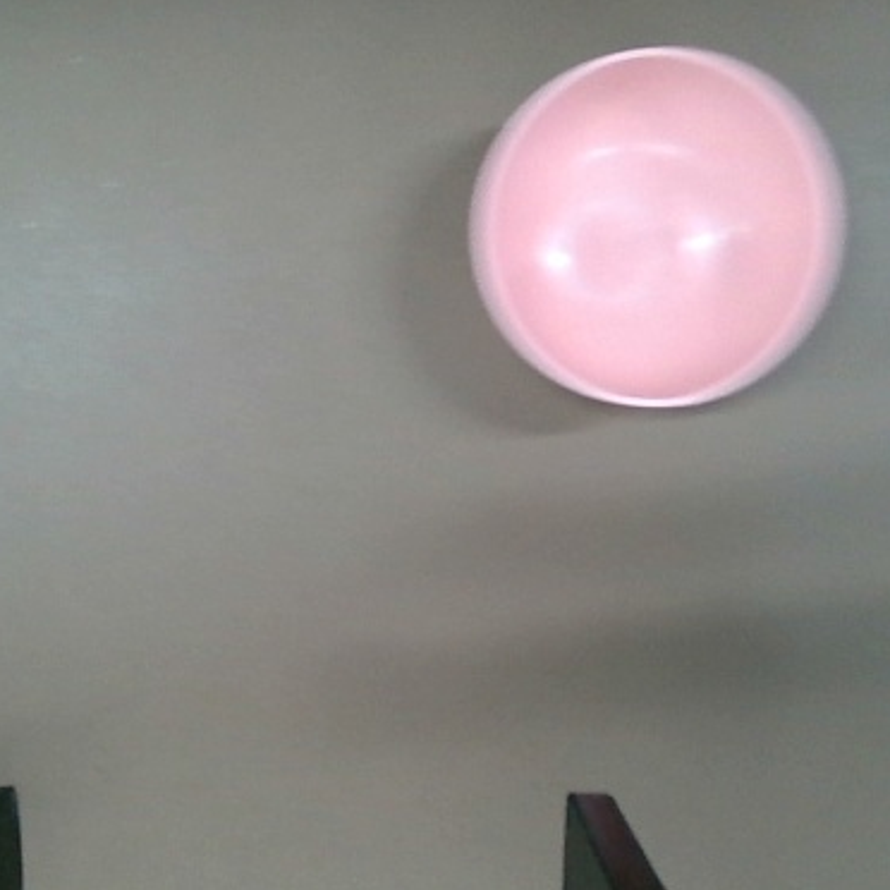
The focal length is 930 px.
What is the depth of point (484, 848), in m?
0.439
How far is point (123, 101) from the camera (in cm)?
41.6
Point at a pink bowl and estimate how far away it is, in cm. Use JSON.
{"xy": [661, 211], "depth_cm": 39.9}
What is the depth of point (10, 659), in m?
0.441
